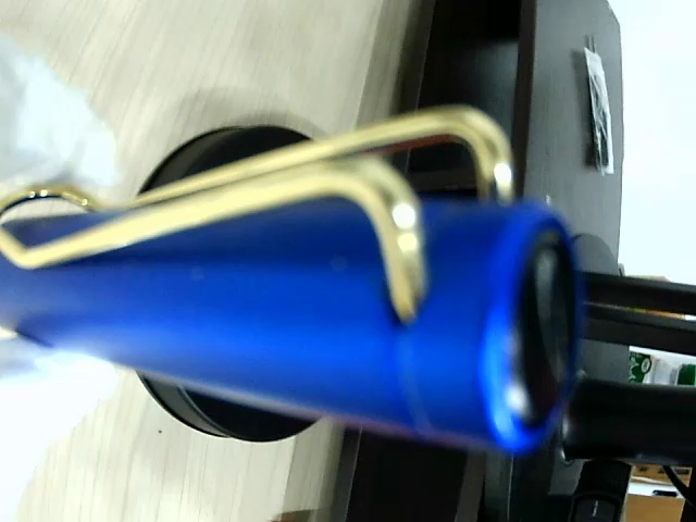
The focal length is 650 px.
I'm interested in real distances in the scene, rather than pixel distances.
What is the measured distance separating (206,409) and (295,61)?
205 mm

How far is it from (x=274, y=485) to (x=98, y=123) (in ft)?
0.72

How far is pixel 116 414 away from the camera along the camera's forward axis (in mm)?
264

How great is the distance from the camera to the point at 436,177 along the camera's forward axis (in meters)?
0.38

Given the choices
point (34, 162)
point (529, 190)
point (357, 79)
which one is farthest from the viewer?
point (357, 79)

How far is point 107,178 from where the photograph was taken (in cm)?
26.7

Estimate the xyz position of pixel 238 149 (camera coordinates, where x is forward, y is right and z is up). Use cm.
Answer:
(29.7, -6.6, 6.0)

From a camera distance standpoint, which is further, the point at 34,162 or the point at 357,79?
the point at 357,79

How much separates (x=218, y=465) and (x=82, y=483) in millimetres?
87

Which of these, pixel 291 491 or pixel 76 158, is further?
pixel 291 491

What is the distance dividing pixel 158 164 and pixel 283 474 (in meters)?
0.19

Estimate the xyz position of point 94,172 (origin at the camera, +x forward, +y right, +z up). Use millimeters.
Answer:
(261, -127, 46)

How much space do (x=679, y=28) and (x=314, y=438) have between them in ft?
1.81

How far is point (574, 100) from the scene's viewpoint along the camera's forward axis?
401 mm

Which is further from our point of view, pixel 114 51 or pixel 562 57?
pixel 562 57

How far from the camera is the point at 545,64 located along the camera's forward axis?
35.2 centimetres

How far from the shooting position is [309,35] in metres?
0.37

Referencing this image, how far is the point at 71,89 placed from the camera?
0.24m

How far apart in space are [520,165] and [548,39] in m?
0.10

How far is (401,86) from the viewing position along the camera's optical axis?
446mm

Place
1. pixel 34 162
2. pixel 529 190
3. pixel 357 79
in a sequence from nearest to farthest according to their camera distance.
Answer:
pixel 34 162
pixel 529 190
pixel 357 79

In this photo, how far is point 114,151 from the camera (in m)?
0.27

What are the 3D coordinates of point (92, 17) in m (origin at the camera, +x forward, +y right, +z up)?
(0.249, -0.133, 0.120)
